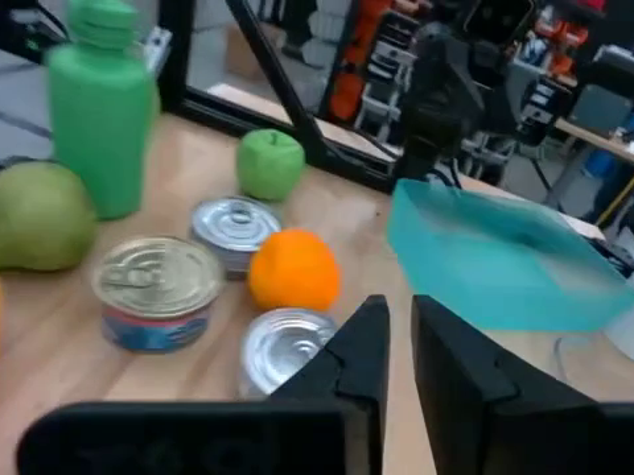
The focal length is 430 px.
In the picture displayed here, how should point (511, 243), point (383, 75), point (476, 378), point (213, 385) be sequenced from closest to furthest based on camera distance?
point (476, 378) < point (213, 385) < point (511, 243) < point (383, 75)

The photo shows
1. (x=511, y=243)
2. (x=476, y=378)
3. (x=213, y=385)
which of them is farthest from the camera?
(x=511, y=243)

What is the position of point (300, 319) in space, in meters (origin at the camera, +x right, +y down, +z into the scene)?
(-0.011, 0.062, 0.324)

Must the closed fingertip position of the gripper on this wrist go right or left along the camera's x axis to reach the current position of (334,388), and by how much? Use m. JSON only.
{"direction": "left", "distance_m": 0.018}

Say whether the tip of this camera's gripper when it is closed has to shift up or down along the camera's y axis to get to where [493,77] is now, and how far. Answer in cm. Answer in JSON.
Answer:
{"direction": "up", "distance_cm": 15.9}

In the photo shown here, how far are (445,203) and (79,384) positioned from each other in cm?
44.3

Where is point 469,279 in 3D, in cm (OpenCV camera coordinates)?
(18.1, 4.9, 49.1)

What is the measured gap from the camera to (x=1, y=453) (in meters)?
0.24

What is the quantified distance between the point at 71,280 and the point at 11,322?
51mm

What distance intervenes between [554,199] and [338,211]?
7.652 feet

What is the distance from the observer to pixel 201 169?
1.748 ft

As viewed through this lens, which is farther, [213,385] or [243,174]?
[243,174]

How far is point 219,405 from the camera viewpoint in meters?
0.04

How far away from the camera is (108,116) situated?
14.00 inches

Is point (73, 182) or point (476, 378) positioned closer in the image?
point (476, 378)

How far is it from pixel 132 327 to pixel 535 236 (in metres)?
0.52

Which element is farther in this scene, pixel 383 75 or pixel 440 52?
pixel 383 75

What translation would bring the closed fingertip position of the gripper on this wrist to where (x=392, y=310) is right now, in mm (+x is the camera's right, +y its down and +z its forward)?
(55, 53, 311)

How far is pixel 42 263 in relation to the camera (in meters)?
0.33

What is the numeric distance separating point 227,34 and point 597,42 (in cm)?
263.9

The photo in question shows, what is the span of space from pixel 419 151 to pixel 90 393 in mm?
459

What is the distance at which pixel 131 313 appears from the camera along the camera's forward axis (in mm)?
288

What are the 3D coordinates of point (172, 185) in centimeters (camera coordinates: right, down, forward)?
(-15.7, -5.7, 48.7)

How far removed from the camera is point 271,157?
18.68 inches

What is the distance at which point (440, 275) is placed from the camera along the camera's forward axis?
16.19 inches

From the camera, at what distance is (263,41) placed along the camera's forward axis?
21.79 inches

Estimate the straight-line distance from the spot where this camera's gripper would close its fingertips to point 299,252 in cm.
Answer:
23.6
